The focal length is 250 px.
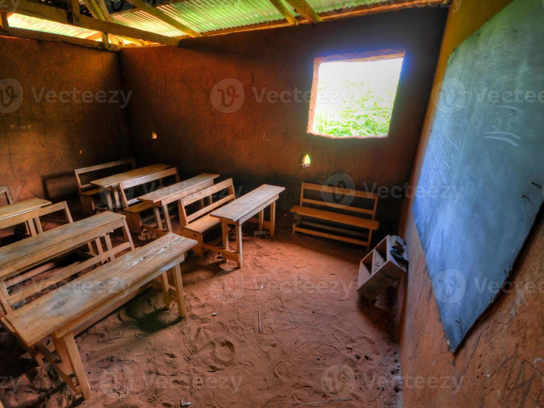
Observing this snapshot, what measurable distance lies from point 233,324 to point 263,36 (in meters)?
4.89

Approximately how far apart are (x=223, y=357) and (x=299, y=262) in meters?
2.04

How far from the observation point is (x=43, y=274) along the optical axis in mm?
3699

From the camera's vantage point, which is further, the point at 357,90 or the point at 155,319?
the point at 357,90

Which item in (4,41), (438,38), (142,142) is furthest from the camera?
(142,142)

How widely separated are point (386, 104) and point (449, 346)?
7958 mm

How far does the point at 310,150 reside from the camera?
4.97m

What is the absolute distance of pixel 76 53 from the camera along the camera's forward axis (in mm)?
5479

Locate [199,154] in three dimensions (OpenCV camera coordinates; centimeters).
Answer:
(-179, -120, 606)

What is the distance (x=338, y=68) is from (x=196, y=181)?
21.6 feet

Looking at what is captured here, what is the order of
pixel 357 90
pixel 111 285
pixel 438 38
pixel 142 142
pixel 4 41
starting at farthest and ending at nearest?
pixel 357 90 > pixel 142 142 > pixel 4 41 > pixel 438 38 > pixel 111 285

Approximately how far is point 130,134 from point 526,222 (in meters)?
7.89

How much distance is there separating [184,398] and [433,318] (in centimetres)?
219

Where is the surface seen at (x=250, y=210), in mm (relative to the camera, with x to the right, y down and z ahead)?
(-359, 112, 3994)

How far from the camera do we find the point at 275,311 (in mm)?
3278

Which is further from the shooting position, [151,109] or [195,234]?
[151,109]

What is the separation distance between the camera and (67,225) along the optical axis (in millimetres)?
3384

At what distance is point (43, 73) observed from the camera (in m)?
5.06

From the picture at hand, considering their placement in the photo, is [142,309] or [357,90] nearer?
[142,309]

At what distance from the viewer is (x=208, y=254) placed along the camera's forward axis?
445 centimetres

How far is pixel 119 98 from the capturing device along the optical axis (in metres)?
6.46

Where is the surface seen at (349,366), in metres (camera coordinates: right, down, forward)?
(0.78, 1.65, 2.60)

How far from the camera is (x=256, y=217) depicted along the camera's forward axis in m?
5.54
